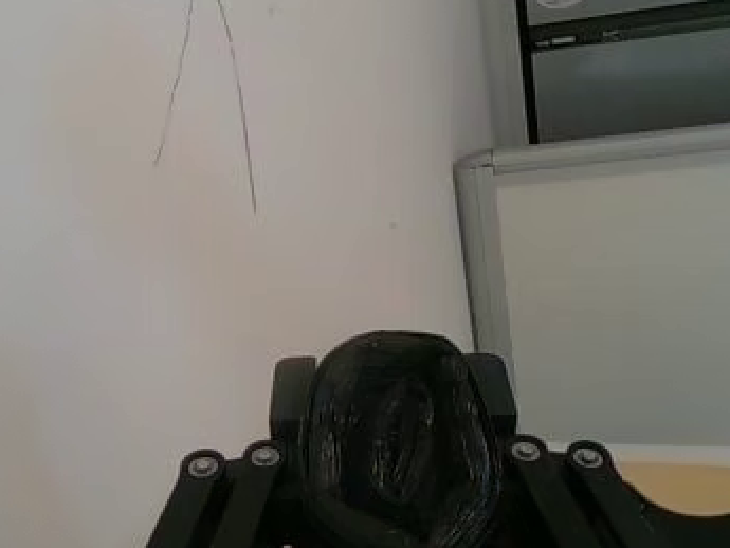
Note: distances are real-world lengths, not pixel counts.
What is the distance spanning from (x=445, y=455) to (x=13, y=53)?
0.561 feet

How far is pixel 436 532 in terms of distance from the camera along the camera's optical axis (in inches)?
5.65

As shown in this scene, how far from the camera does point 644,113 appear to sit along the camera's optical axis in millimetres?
1283

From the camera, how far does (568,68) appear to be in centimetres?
128.8

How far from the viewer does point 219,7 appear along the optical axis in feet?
1.200

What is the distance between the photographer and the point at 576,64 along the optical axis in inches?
50.48

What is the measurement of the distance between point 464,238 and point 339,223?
0.473 meters

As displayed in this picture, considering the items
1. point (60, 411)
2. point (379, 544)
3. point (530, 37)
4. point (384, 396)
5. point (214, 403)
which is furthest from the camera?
point (530, 37)

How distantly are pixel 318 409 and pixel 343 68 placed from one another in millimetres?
424

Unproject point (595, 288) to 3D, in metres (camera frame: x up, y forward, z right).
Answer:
(-0.017, 0.965, 0.267)

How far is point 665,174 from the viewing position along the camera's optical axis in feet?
3.001

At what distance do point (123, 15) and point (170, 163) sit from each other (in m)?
0.058

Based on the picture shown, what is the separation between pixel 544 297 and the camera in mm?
982

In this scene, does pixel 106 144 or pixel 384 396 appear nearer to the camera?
pixel 384 396

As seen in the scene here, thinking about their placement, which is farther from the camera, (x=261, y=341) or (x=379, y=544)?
(x=261, y=341)

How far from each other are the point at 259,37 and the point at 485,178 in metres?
0.581

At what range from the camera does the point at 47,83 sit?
252mm

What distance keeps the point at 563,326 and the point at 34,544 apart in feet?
2.668

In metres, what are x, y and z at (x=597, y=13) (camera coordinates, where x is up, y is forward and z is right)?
(0.387, 1.247, 0.346)

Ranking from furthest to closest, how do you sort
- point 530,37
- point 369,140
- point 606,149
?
1. point 530,37
2. point 606,149
3. point 369,140

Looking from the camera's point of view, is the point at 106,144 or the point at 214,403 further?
the point at 214,403

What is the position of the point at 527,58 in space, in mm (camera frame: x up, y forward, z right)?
(332, 1293, 251)

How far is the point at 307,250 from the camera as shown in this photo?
0.480 m
